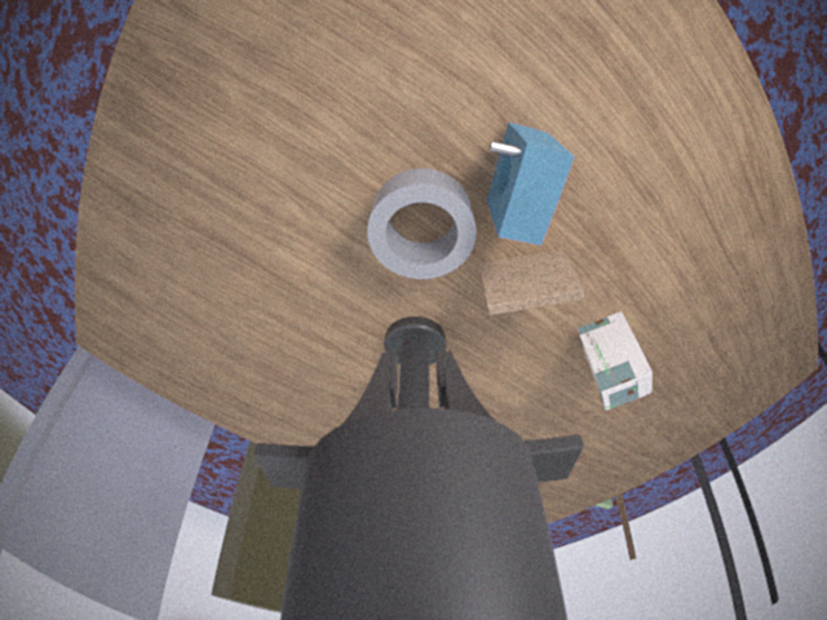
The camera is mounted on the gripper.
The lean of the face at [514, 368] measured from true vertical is 90 deg.
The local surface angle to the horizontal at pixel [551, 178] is 0 deg.
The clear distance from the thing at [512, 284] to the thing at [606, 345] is 13.4 centimeters.
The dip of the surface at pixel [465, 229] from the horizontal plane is 1 deg.
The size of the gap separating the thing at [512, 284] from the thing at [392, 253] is 4.0 centimeters.
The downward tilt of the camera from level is 49 deg.
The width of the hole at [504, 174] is 4.1 centimeters.
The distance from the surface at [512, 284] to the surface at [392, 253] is 14.0 centimeters.
